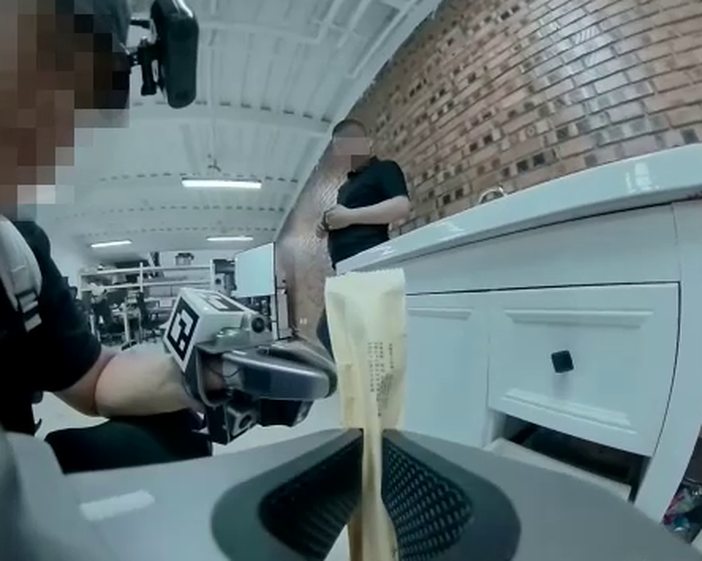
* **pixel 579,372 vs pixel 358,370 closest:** Pixel 358,370.
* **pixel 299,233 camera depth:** 398.3 cm.
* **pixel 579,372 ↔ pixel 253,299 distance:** 435.3 cm.
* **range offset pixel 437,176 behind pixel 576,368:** 86.3 cm.
